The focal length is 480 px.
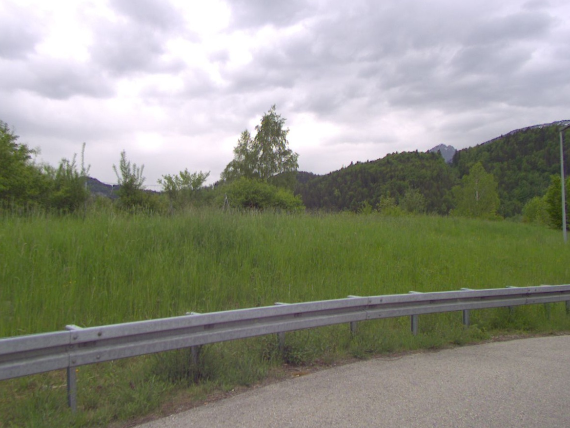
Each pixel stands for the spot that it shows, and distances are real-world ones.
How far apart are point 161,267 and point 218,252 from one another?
2212 mm

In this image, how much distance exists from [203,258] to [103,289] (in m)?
1.96

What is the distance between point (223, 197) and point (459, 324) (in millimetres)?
17014

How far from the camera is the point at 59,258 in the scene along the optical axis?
22.7 feet

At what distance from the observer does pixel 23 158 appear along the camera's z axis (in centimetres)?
1333

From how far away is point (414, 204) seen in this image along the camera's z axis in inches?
1670

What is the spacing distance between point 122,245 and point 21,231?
1717 mm

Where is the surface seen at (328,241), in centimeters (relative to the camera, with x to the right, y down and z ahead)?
(105, 68, 1241)

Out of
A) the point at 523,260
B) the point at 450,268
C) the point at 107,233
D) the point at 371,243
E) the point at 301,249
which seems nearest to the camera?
the point at 107,233

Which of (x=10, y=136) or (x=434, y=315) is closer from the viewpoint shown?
(x=434, y=315)

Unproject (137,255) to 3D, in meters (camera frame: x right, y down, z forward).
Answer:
(-2.64, 0.72, 8.38)

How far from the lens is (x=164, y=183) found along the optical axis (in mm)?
17643

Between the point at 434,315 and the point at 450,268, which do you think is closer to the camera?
the point at 434,315

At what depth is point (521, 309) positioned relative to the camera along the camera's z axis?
9.30 metres

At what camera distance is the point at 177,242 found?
9327 mm

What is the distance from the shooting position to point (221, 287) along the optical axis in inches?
337

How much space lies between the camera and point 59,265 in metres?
6.94

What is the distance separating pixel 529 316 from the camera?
917 cm

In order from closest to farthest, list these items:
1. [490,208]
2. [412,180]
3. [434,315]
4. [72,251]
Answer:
1. [72,251]
2. [434,315]
3. [412,180]
4. [490,208]

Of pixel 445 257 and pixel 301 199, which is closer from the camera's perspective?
pixel 445 257

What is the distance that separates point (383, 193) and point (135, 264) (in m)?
37.4

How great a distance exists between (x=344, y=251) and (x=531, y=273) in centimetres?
599

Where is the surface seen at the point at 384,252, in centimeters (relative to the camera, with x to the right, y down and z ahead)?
(252, 96, 1284)
